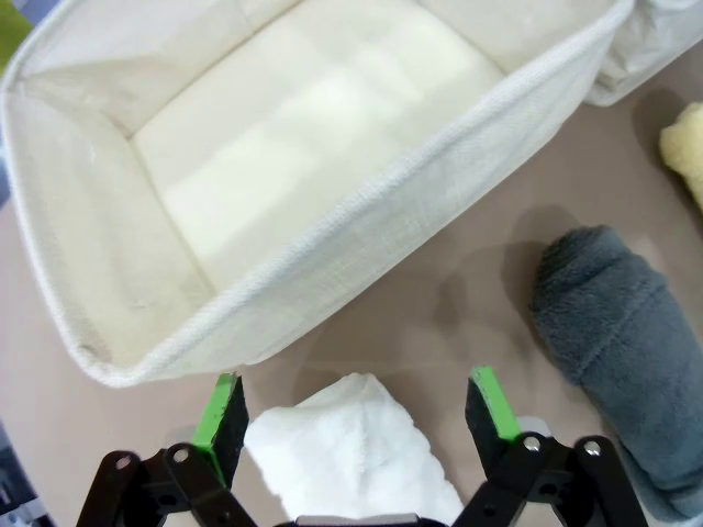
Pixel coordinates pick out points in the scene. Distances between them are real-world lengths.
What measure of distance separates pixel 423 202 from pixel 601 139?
0.188 m

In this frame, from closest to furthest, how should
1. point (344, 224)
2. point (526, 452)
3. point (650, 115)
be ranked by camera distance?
point (526, 452)
point (344, 224)
point (650, 115)

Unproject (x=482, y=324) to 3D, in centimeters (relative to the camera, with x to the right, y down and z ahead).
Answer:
(8.2, 3.4, 23.8)

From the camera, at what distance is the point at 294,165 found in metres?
0.259

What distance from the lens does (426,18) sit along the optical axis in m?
0.257

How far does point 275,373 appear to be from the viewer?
253 mm

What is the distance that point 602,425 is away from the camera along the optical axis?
21.8cm

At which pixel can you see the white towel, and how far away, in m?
(346, 455), 0.173 m

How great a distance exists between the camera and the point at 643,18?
140mm

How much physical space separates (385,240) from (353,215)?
53 mm

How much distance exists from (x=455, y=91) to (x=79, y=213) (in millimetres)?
246

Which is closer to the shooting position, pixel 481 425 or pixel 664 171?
pixel 481 425

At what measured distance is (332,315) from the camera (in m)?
0.251

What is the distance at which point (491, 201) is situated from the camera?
0.802 ft

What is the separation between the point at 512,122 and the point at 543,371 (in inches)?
6.62

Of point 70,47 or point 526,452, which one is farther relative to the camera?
point 70,47

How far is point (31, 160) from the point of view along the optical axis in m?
0.154

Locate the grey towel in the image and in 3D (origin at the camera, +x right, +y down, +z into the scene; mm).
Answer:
(615,331), at (128, 30, 161)

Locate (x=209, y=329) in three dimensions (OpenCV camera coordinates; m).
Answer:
(-0.045, 0.019, 0.120)
